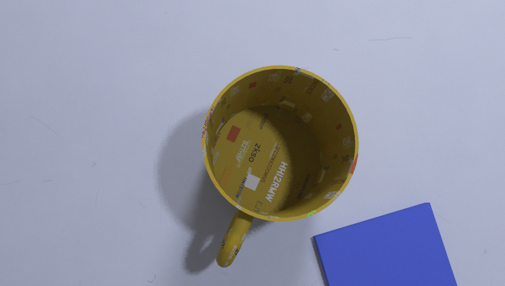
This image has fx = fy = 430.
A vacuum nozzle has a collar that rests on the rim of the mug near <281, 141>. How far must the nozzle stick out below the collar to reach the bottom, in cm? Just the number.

9.1

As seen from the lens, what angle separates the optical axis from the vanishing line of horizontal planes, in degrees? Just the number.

82

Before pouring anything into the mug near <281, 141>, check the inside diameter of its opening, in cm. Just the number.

8.2

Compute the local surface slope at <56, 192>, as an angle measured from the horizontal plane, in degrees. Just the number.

0

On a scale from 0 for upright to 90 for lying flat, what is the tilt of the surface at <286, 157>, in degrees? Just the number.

90

